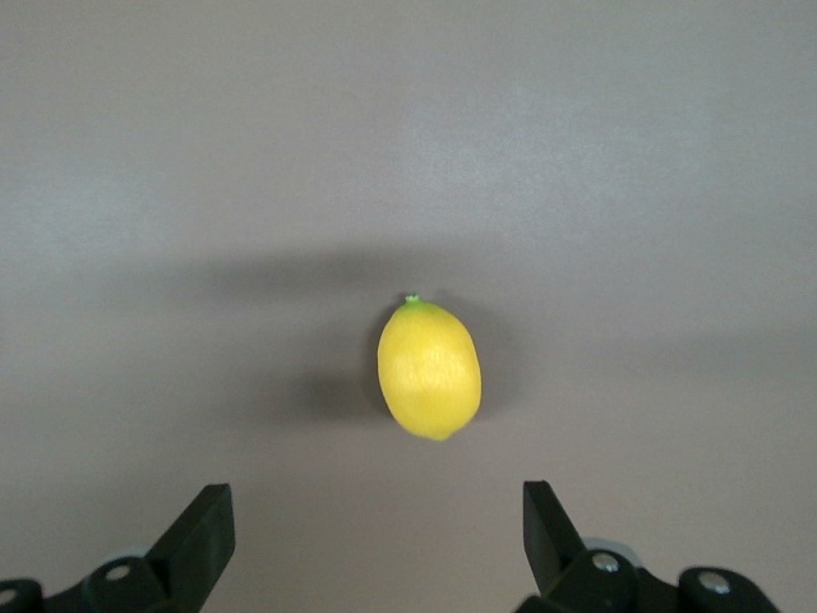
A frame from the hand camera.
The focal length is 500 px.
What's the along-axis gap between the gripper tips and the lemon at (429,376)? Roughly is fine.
4 in
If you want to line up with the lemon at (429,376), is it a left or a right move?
right
